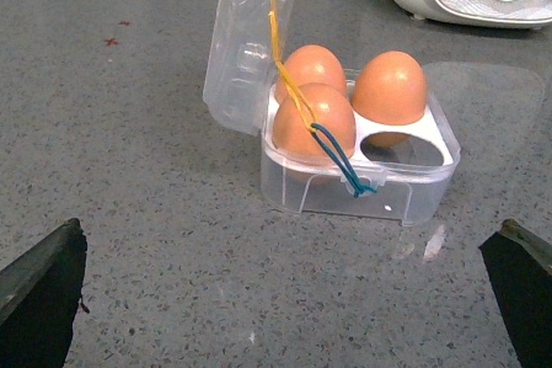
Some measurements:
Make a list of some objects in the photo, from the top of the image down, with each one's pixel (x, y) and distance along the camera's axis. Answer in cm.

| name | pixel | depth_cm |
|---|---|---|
| brown egg | [314, 63] | 27.3 |
| brown egg | [391, 89] | 26.8 |
| brown egg | [332, 110] | 23.6 |

